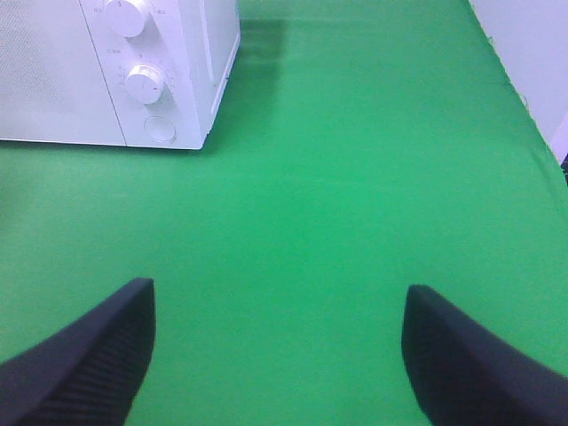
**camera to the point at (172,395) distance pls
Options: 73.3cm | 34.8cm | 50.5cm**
34.8cm

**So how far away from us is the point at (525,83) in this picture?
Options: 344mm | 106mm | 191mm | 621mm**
621mm

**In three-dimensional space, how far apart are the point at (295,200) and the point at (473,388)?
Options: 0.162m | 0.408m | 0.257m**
0.408m

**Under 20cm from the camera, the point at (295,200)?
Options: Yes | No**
No

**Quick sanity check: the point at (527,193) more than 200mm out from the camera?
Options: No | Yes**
Yes

